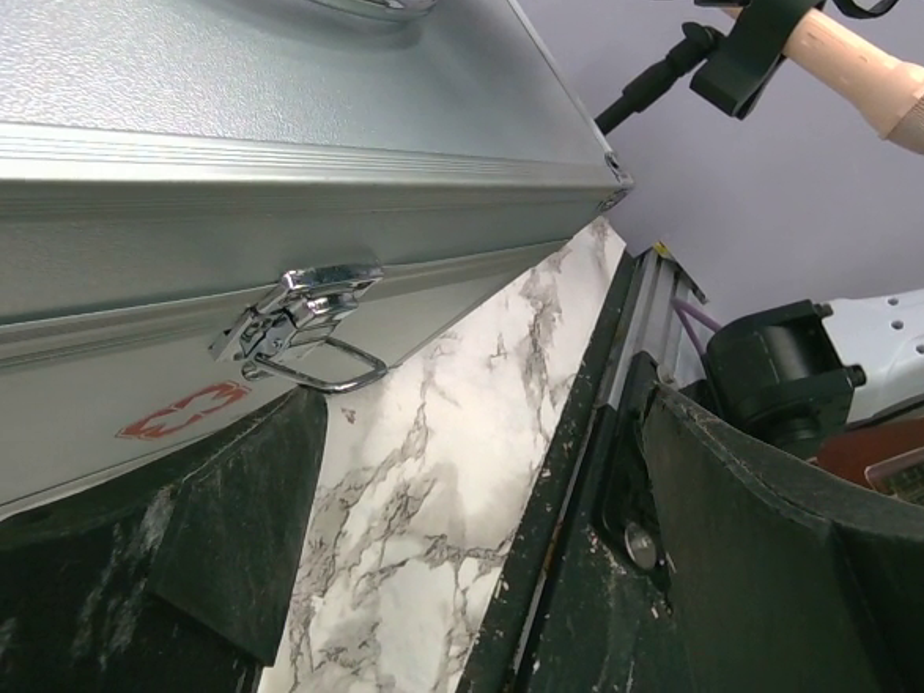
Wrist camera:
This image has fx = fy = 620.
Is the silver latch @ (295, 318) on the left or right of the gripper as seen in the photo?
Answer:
I'd say left.
